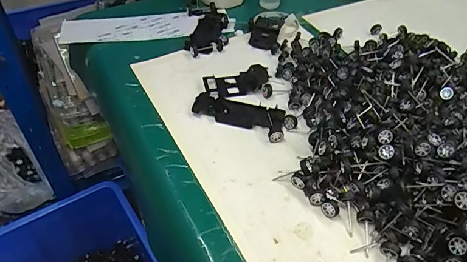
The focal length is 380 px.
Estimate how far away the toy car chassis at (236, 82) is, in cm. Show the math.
Edges: (203, 83), (271, 84)
Actual span ≈ 10.0 cm
Span in pixels = √((271 − 203)² + (84 − 83)²) = 68 px
Depth = focal length × actual span / span in pixels = 380 × 10.0 / 68 = 55.9 cm
